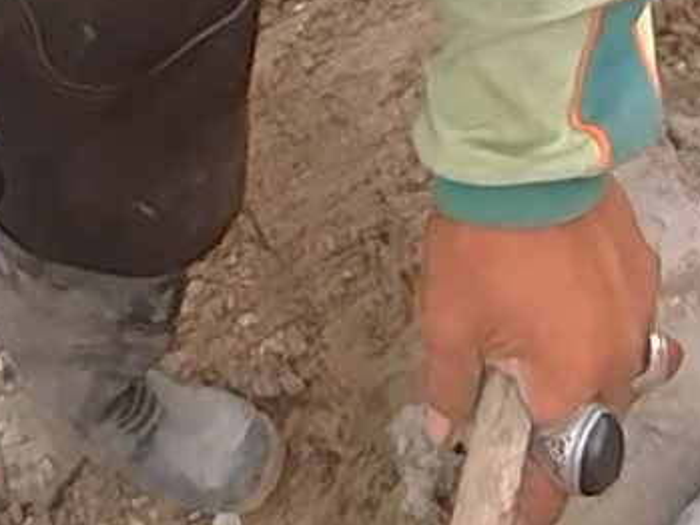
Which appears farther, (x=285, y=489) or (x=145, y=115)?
(x=285, y=489)

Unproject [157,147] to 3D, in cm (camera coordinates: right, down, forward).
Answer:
(-9.8, -5.9, 62.7)

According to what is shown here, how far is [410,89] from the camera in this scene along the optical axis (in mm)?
1061

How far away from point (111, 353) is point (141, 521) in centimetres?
19.8

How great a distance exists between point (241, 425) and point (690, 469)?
41.4cm

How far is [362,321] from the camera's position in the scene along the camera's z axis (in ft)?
3.428

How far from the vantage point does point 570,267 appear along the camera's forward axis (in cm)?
43.5

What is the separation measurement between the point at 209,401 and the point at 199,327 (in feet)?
0.274

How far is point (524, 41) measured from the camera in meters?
0.402

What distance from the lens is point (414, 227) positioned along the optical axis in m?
0.996

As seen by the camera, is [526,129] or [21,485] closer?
[526,129]

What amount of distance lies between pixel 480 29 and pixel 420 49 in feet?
2.265

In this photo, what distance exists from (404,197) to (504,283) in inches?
22.47

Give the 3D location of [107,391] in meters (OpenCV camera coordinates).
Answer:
(-0.195, 0.105, 0.976)

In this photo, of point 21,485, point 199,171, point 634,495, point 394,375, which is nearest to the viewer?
point 199,171

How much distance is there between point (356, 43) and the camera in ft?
3.581

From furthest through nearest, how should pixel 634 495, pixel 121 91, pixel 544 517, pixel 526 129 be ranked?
1. pixel 634 495
2. pixel 121 91
3. pixel 544 517
4. pixel 526 129

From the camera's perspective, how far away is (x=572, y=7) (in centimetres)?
39.1

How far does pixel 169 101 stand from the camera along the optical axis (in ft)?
1.974

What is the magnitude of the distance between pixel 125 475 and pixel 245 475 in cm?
14.1

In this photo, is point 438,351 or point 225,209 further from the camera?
point 225,209

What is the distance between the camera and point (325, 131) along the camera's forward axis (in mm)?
1094

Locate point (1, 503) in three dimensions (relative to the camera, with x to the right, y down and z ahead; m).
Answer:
(-0.311, 0.216, 1.084)
